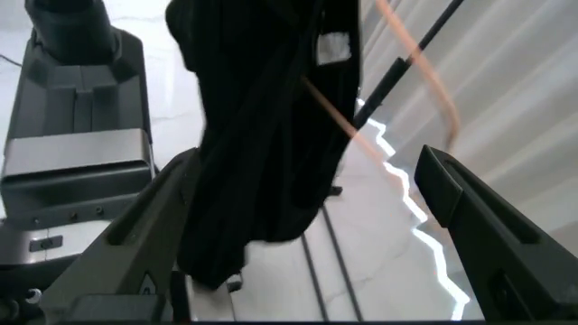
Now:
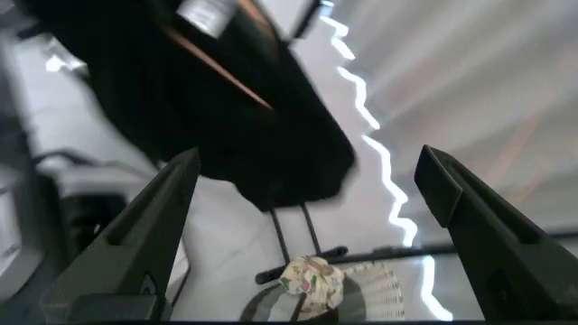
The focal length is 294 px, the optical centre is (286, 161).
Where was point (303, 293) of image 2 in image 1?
out of view
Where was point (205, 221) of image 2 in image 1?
[258, 308]
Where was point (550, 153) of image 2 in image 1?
out of view
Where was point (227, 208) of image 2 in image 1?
[281, 295]
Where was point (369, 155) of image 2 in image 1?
[429, 252]
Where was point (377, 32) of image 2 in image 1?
[433, 130]
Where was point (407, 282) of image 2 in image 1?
out of view
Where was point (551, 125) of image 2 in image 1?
out of view
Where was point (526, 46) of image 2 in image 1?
out of view
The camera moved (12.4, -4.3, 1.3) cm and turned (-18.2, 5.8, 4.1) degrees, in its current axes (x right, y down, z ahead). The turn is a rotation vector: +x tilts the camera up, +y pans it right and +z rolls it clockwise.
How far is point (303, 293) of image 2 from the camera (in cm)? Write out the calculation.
Match in image 1: out of view, so can't triangulate
Estimated depth ≈ 66.5 cm
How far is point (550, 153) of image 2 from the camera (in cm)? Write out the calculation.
Match in image 1: out of view, so can't triangulate
Estimated depth ≈ 81.8 cm
